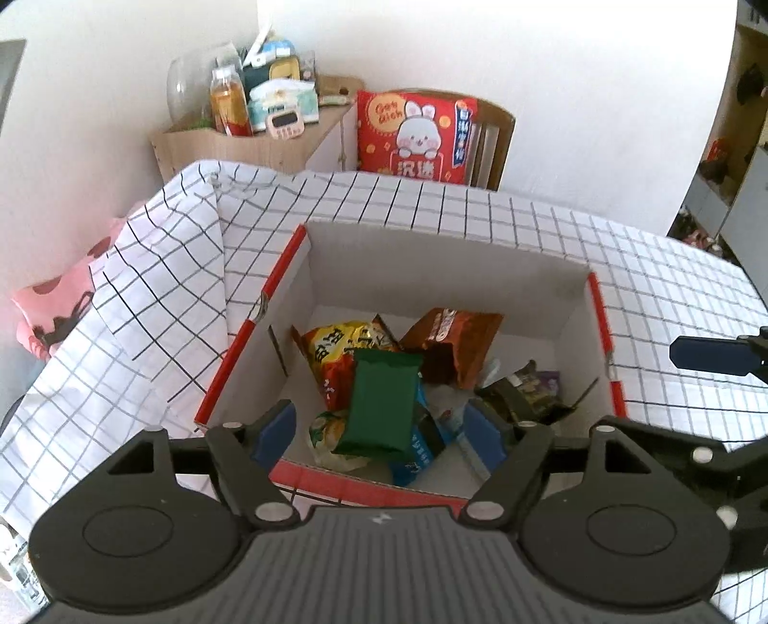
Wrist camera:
Input: How far is the pink cloth at [73, 289] to the brown packet at [454, 341] (mm)? Roughly is fine.
Output: 544
Input: check: width of the brown packet at [454, 341] < 100 mm?
Output: Yes.
Input: I need to know which is nearer the camera, the brown packet at [454, 341] or the white cardboard box.
Output: brown packet
